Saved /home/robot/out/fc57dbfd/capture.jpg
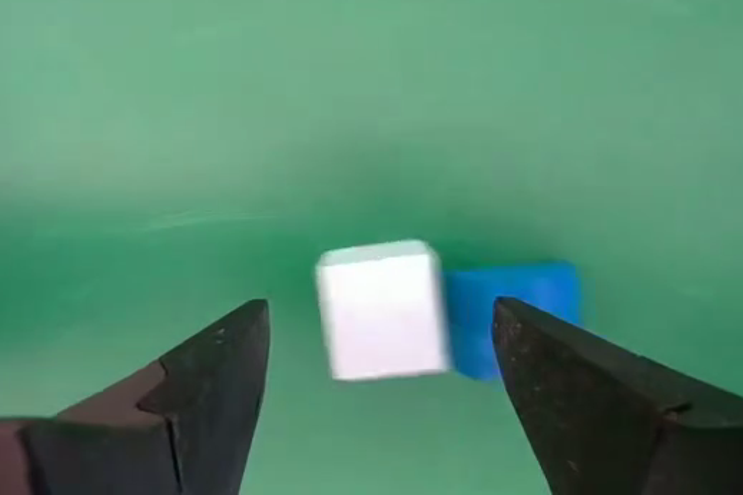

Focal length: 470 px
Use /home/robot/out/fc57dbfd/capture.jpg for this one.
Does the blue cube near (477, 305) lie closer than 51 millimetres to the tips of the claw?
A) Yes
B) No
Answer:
A
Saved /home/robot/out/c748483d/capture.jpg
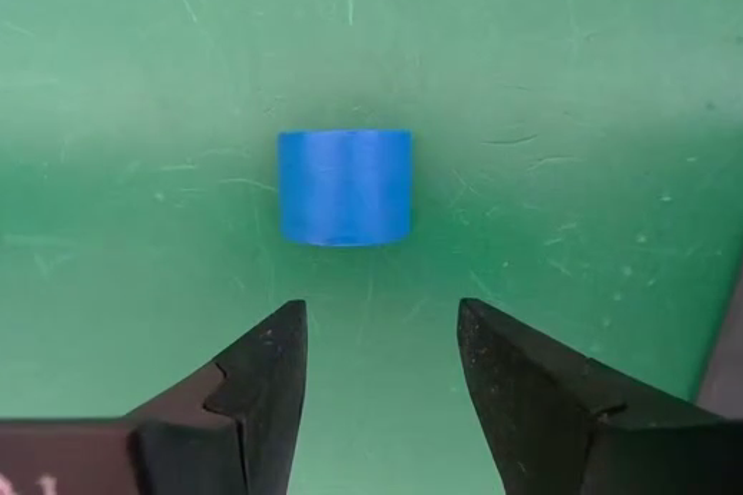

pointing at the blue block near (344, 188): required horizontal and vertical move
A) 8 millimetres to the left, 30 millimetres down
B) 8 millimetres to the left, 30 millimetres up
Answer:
B
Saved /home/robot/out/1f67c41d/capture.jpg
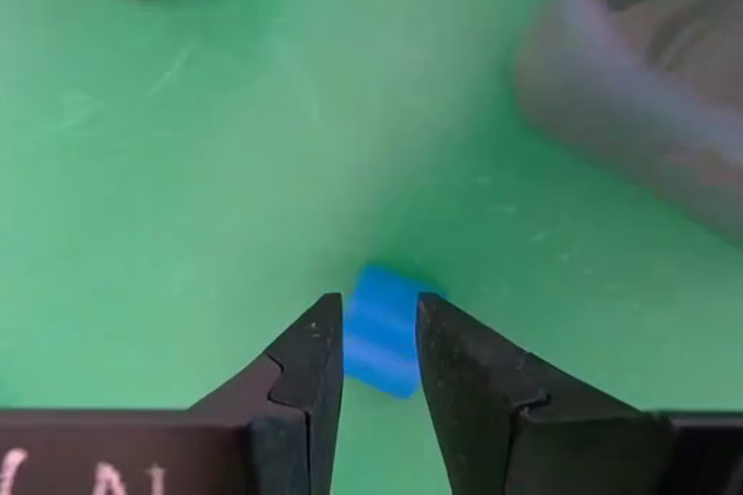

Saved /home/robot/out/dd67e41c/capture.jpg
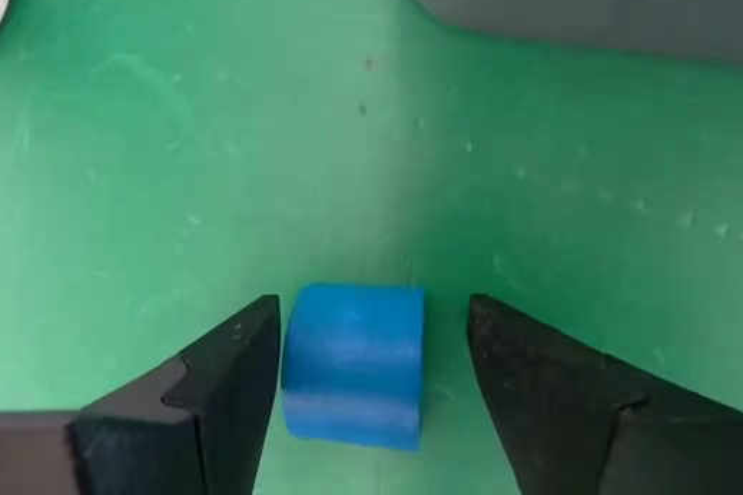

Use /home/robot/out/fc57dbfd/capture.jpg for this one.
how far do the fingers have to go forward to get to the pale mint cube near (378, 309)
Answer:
9 millimetres.
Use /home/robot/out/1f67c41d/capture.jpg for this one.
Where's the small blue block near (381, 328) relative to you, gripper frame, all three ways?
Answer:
3 millimetres to the right, 15 millimetres down, 23 millimetres forward.
